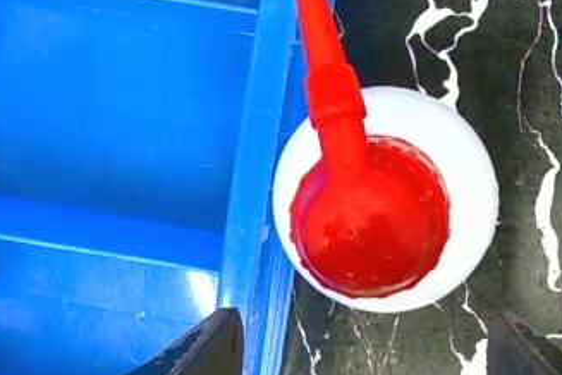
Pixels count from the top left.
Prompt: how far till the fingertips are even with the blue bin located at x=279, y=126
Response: 6.1 cm.

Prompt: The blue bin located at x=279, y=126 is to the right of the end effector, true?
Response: No.

